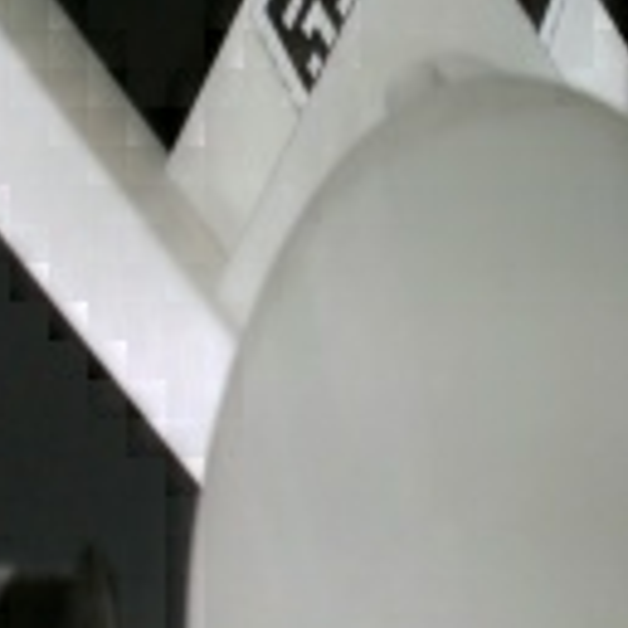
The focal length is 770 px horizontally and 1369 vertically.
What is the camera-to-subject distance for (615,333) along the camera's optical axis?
0.068 meters

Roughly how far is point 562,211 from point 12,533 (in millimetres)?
184

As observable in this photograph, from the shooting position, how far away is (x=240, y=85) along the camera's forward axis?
0.597ft

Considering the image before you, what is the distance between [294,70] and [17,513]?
0.340 feet

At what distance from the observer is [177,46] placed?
0.624ft

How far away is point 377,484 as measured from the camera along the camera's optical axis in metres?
0.070

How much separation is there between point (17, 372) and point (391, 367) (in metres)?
0.161

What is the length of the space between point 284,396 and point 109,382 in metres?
0.144

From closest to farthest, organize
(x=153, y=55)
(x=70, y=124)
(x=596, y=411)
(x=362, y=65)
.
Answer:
(x=596, y=411)
(x=362, y=65)
(x=70, y=124)
(x=153, y=55)

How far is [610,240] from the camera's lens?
6.9 centimetres

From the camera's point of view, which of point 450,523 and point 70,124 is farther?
point 70,124

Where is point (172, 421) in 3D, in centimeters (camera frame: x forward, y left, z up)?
(17.5, 3.0, -1.3)

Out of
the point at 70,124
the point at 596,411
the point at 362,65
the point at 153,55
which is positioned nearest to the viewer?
the point at 596,411

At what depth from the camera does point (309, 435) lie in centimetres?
7.2

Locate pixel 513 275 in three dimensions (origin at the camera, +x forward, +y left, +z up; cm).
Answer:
(6.9, -1.8, 0.2)

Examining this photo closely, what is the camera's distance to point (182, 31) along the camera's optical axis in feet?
0.622

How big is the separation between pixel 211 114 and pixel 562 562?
0.131 meters

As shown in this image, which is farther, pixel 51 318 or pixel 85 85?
pixel 51 318

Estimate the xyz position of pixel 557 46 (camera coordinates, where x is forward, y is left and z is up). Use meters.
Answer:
(0.171, -0.056, 0.035)

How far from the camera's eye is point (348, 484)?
0.233 feet

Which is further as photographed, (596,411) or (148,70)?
(148,70)

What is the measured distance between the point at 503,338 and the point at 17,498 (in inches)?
6.94

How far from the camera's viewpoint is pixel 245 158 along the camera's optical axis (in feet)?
0.601
